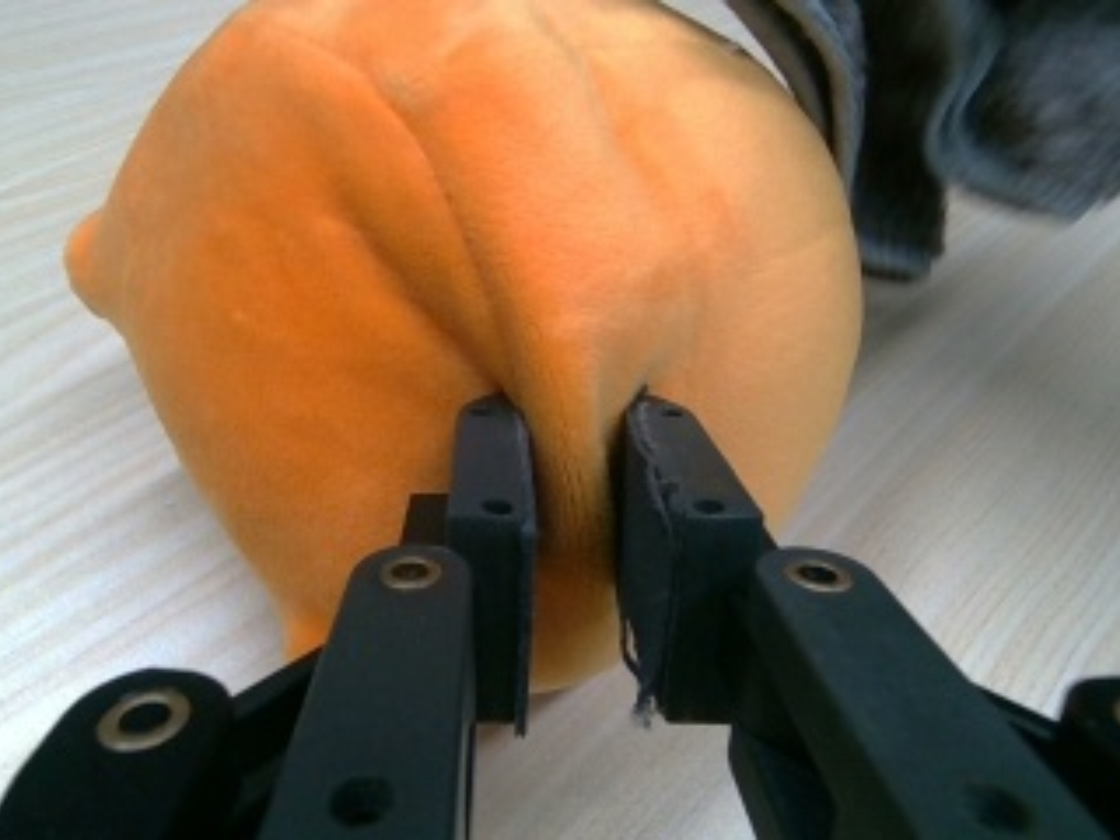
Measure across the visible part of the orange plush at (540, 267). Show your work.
Real span ≈ 11.0 cm
Opposite edges: (193, 476), (799, 113)
Span in pixels = sqrt((799 - 193)^2 + (476 - 113)^2) = 706 px
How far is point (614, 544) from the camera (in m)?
0.099
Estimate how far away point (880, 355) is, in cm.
21.6
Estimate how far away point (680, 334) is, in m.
0.101
